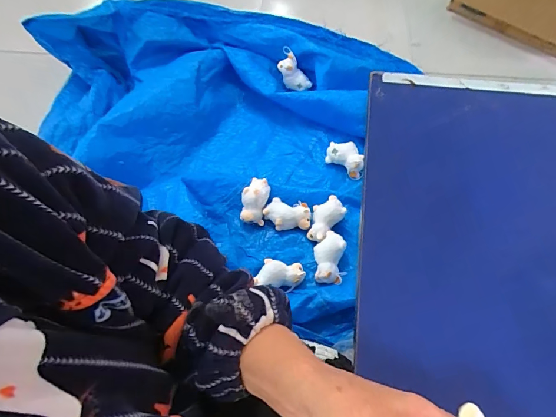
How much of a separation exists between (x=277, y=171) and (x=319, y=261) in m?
0.322

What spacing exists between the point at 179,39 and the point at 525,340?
3.660ft

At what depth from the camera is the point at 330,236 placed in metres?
0.870

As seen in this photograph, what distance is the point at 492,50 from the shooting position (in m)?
1.408

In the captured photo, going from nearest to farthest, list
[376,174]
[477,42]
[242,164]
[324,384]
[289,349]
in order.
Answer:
[324,384] < [289,349] < [376,174] < [242,164] < [477,42]

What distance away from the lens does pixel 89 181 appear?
238 millimetres

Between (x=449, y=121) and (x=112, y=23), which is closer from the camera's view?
(x=449, y=121)

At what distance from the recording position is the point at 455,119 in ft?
1.379

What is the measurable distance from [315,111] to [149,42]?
0.528 metres

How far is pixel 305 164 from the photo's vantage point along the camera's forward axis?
3.465 feet

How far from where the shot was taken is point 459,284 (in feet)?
1.095

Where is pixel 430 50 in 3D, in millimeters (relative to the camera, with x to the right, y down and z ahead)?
(643, -664, 1484)

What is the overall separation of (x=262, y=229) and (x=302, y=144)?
1.038ft

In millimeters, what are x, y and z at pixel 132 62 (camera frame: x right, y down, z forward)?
(-462, -465, 1145)

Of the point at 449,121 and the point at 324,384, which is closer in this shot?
the point at 324,384

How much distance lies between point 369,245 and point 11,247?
0.926ft

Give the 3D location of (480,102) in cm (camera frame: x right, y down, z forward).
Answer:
(25.2, -13.1, 43.5)

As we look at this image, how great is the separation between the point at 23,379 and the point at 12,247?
0.066m

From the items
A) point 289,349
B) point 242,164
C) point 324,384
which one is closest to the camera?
point 324,384

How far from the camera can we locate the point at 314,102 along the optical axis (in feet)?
3.472

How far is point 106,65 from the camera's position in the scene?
3.592 ft

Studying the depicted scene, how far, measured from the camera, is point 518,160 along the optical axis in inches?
15.16

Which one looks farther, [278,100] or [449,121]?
[278,100]
